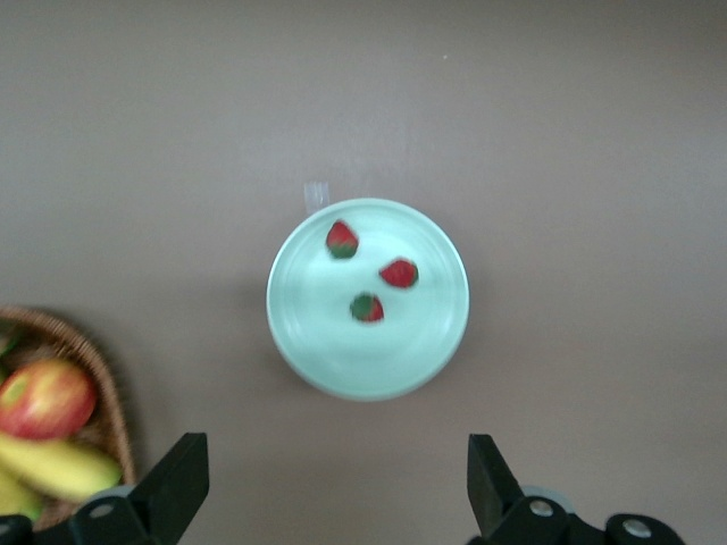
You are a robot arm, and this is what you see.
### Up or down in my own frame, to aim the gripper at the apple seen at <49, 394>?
Down

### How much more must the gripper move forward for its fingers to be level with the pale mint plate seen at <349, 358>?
Roughly 286 millimeters

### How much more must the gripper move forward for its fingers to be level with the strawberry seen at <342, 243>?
Roughly 276 millimeters

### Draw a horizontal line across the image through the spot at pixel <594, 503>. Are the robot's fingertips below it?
No

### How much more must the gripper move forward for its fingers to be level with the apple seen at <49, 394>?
Roughly 213 millimeters

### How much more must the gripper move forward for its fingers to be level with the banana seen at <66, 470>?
Roughly 237 millimeters

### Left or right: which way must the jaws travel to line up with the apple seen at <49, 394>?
Left

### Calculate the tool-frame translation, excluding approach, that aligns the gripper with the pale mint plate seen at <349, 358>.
9 millimeters to the left, 46 millimeters down

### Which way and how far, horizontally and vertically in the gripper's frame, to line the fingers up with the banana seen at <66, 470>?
275 millimeters to the left, 142 millimeters down

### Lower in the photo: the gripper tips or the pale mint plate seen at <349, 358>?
The gripper tips

